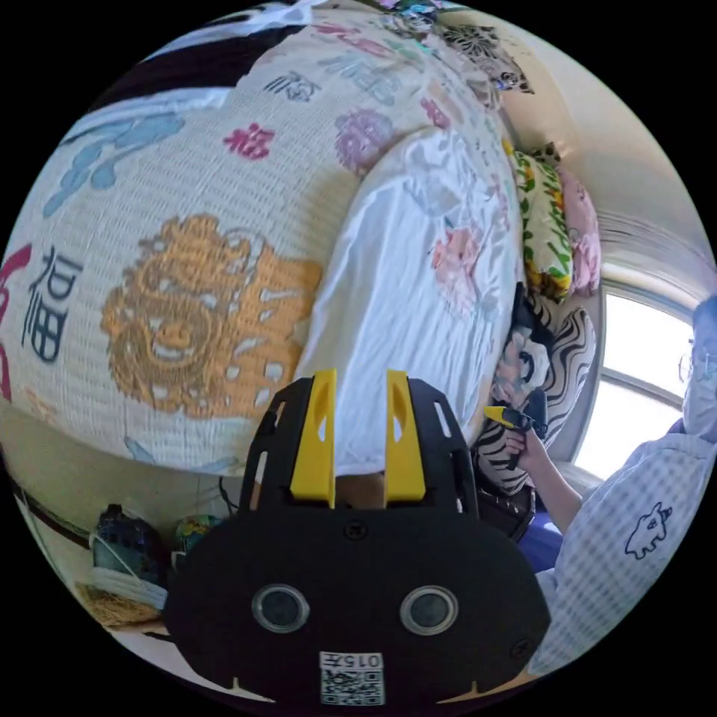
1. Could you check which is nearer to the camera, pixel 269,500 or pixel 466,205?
pixel 269,500
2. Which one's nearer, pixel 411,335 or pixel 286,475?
pixel 286,475
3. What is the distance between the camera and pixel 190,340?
around 4.7 inches
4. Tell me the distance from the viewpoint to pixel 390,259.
around 8.3 inches
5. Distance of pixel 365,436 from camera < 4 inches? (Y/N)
N
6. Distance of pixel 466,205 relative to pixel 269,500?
around 18.8 inches
